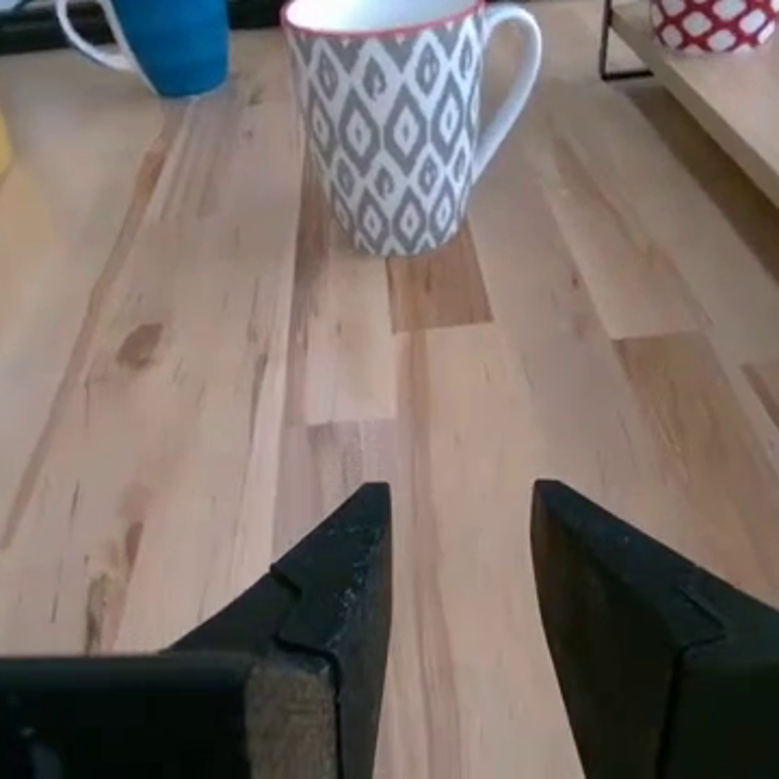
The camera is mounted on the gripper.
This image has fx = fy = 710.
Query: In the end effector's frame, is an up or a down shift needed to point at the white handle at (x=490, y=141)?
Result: up
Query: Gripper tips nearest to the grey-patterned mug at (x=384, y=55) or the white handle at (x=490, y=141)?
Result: the grey-patterned mug
